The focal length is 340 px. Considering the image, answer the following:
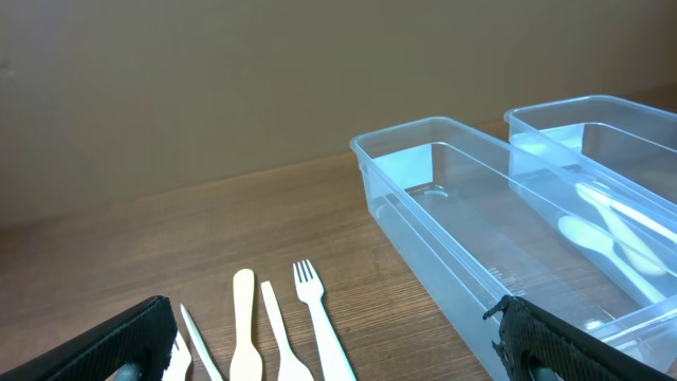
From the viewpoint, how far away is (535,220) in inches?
14.13

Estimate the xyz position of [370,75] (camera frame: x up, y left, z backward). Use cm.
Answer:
(19.4, -5.3, -57.3)

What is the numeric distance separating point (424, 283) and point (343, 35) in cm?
39.7

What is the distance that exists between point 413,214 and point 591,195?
0.15 metres

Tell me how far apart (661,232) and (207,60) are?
0.56 metres

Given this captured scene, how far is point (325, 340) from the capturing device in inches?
11.57

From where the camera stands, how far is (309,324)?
1.025ft

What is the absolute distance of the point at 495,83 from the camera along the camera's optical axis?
61.9cm

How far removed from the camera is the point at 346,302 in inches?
12.91

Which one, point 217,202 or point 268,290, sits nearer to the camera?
point 268,290

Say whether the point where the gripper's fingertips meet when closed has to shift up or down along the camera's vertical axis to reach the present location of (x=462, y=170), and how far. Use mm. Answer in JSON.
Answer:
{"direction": "up", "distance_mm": 60}

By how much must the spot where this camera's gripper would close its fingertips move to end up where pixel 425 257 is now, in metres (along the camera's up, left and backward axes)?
(-0.024, -0.076, -0.202)

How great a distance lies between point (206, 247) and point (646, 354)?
429mm

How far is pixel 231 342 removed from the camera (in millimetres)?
308

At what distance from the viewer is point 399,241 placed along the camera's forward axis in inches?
14.36

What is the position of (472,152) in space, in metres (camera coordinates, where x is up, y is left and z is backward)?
(0.045, -0.155, -0.398)

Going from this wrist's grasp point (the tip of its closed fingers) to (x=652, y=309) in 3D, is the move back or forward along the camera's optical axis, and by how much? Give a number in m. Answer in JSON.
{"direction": "forward", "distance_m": 0.088}

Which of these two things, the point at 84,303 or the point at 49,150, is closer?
the point at 84,303

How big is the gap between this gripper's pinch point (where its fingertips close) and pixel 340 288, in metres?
0.26

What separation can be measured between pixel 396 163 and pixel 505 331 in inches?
14.23

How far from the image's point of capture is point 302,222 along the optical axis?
459 millimetres

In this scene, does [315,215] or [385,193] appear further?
[315,215]

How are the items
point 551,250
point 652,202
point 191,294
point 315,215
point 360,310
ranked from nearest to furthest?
1. point 652,202
2. point 360,310
3. point 551,250
4. point 191,294
5. point 315,215

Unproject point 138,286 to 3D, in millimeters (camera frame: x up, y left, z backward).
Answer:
(-111, 235, -399)

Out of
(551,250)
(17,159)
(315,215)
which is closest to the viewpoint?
(551,250)

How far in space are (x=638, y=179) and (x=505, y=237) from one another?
6.77 inches

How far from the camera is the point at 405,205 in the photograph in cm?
28.3
